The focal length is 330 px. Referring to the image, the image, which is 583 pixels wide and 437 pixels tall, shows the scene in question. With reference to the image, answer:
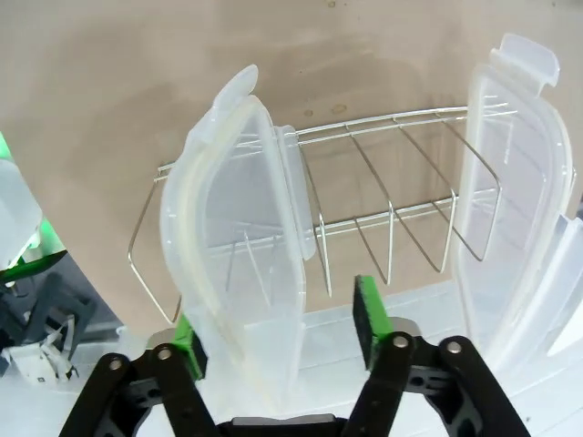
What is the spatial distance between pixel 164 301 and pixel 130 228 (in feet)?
0.327

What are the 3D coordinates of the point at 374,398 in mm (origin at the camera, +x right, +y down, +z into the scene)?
(21, 45, 76)

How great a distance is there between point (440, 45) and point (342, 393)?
1293mm

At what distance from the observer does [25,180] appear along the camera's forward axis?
0.229m

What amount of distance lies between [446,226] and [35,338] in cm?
170.2

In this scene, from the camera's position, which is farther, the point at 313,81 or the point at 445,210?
the point at 445,210

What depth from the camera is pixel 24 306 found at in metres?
1.462

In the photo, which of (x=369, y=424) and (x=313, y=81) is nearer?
(x=369, y=424)

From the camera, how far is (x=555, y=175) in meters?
0.101

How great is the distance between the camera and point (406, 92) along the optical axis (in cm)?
22.4

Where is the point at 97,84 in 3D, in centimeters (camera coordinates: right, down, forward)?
(-14.0, -10.2, 19.6)

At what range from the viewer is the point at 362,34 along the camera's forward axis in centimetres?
19.7

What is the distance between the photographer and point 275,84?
215 millimetres

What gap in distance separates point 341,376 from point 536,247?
1.298 metres

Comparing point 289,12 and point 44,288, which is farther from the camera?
point 44,288

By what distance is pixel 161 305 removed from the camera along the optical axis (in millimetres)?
337

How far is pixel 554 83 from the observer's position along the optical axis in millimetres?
100
